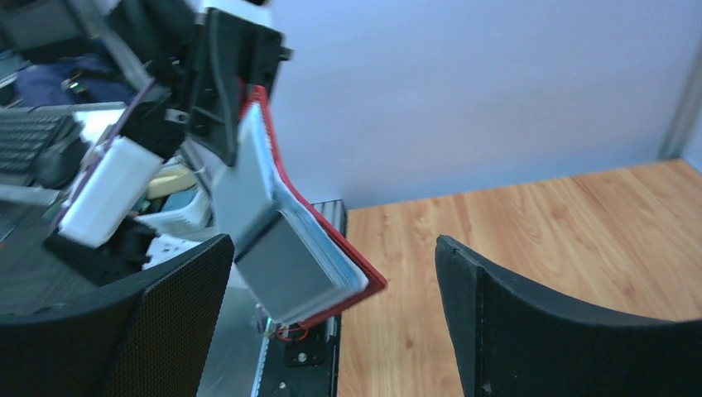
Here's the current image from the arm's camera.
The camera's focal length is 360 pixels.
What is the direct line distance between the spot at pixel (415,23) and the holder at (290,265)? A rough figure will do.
Approx. 56 cm.
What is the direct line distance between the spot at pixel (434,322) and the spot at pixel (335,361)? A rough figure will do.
Approx. 17 cm.
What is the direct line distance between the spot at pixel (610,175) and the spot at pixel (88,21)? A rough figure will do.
Approx. 97 cm.
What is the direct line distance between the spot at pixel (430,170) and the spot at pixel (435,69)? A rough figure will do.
Approx. 23 cm.
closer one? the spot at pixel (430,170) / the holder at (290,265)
The holder at (290,265).
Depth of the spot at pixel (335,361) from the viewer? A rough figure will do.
Approx. 58 cm.
